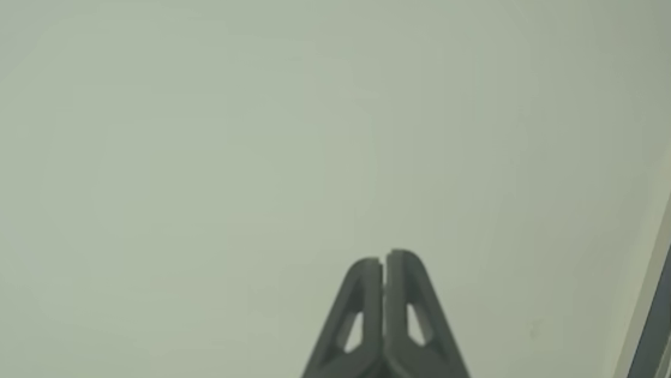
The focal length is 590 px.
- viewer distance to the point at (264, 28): 63.5 cm
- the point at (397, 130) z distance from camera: 69.4 cm
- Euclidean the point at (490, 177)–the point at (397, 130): 13.6 cm
